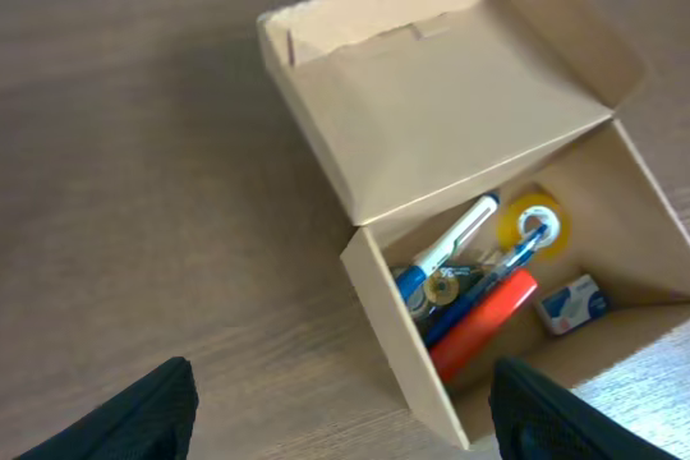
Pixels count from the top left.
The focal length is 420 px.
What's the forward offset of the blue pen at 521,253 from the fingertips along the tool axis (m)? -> 0.212 m along the approach axis.
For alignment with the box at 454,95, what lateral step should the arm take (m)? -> Looks like 0.071 m to the right.
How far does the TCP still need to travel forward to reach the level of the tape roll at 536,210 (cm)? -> About 24.5 cm along the axis.
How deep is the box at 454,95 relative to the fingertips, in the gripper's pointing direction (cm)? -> The box at 454,95: 21.9 cm.
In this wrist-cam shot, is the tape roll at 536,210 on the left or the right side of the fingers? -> Right, no doubt.
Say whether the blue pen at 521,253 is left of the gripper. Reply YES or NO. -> NO
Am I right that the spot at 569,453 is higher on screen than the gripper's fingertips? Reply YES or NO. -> NO.
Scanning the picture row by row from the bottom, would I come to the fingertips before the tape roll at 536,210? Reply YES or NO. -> YES.
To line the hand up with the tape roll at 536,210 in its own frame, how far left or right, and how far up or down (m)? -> Go 0.156 m to the right and 0.063 m down.
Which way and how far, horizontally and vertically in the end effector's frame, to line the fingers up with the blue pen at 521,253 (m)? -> To center the blue pen at 521,253 on the tool axis, the gripper moves 0.136 m to the right and 0.086 m down.
